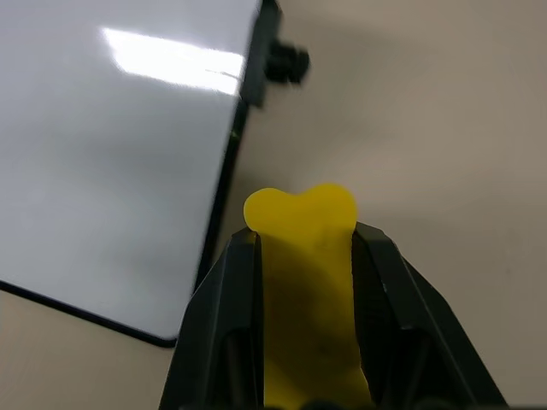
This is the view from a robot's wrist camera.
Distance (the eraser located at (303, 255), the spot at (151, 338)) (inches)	3.6
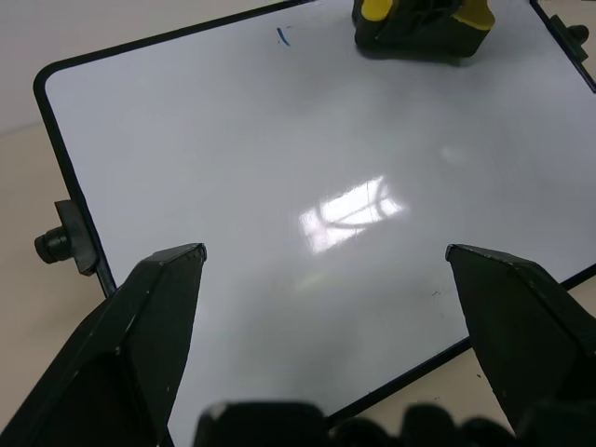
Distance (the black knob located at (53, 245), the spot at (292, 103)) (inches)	4.9
